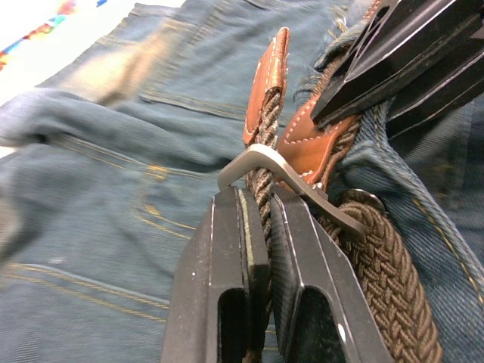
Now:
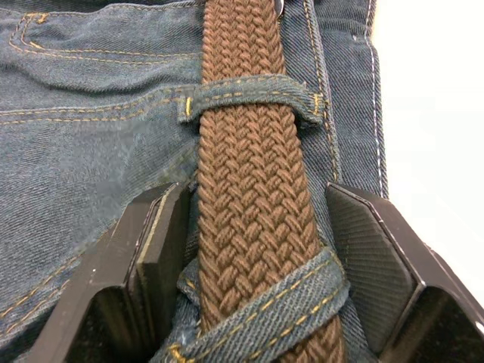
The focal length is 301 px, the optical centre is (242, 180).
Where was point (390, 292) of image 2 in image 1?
on the gripper
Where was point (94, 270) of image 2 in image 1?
on the gripper
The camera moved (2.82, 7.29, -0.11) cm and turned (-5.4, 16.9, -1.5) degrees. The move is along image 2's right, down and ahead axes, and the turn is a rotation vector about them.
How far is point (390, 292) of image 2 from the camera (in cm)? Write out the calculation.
Match in image 1: it moves with the camera, so can't triangulate
Depth ≈ 6.1 cm
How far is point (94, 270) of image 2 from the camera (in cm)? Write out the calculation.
Match in image 1: it moves with the camera, so can't triangulate
Depth ≈ 5.6 cm
